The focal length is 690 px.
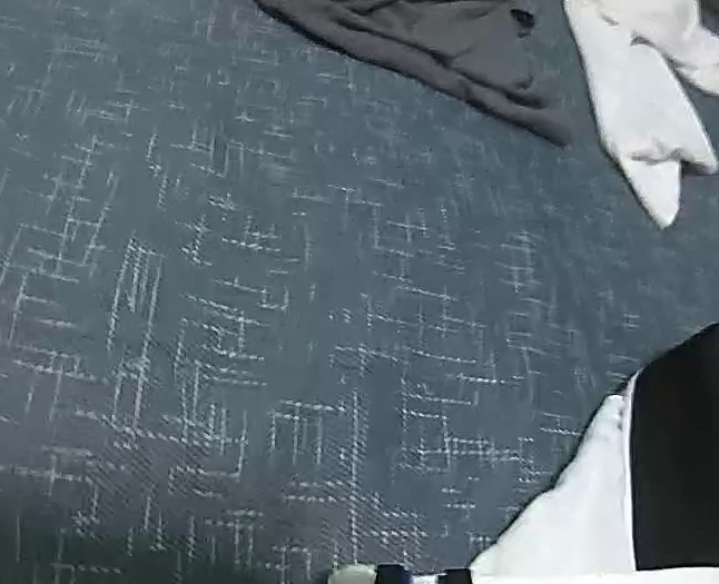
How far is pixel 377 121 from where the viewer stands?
0.242 meters

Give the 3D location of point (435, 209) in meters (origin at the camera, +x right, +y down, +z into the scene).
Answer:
(0.025, -0.028, 0.228)

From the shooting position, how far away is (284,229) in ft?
0.638

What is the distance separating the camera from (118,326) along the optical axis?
0.514 feet

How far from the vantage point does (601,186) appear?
0.291 meters

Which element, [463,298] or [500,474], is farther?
[463,298]

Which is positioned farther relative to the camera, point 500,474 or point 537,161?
point 537,161

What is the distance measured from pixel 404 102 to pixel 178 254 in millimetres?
120

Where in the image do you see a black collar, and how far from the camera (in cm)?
[685,468], 18.8 cm

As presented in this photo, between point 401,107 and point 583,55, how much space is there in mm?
162

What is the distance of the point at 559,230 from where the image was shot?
25.4cm

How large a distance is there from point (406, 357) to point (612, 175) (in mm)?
170

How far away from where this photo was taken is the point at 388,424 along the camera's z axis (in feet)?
0.568

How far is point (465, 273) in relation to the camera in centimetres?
21.7

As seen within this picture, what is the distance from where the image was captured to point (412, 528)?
0.158m

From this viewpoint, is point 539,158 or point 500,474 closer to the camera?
point 500,474

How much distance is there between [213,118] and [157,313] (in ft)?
0.247

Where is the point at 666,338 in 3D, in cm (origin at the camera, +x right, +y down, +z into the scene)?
(12.0, 1.6, 24.9)
